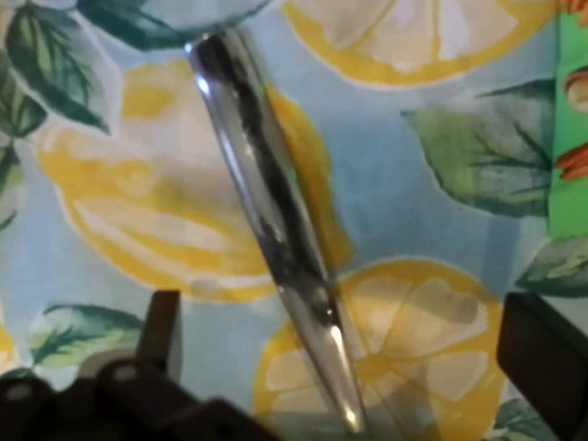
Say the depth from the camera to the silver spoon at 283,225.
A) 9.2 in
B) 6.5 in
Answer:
B
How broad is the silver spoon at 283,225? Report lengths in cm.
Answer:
1.6 cm
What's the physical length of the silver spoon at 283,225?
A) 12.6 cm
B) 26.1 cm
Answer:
A
